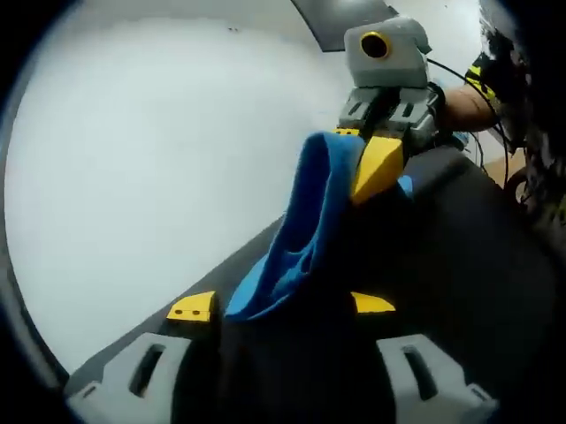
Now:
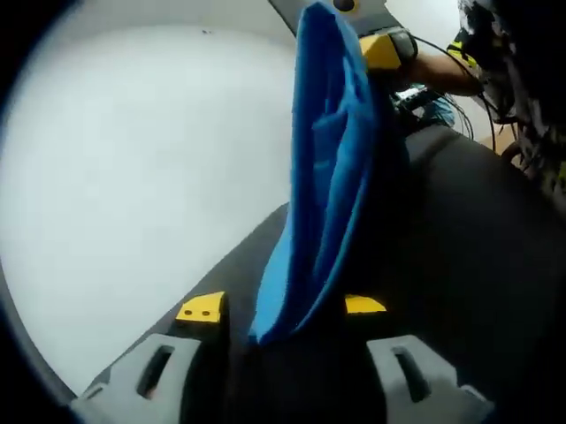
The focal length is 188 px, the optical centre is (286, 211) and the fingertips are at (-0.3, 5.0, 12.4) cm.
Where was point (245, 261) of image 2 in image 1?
[242, 267]
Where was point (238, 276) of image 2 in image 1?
[232, 278]
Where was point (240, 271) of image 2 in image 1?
[236, 276]
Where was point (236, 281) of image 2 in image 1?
[229, 282]
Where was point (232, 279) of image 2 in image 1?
[225, 281]
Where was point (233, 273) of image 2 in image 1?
[228, 275]
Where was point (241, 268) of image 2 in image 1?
[238, 272]
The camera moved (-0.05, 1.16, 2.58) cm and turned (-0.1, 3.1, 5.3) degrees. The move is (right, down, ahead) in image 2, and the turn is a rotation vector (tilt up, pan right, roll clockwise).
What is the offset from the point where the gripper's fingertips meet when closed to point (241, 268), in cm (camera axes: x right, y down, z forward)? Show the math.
Match in image 1: (238, 272)
Lens distortion: small
Corrected for the turn = (238, 272) rotated by (0.1, -3.1, -5.3) degrees = (233, 277)
Disparity in y = 277 - 268 = 9 px, too small to triangulate
Depth by eye ≈ 34.9 cm
Right of the camera ≈ -8.7 cm
Down from the camera ≈ 11.0 cm
From the fingertips = (right, down, depth) - fingertips = (-8.7, 11.0, 34.9) - (-0.3, 5.0, 12.4) = (-8.4, 6.0, 22.5) cm
Would closing now pinch that exact spot? no
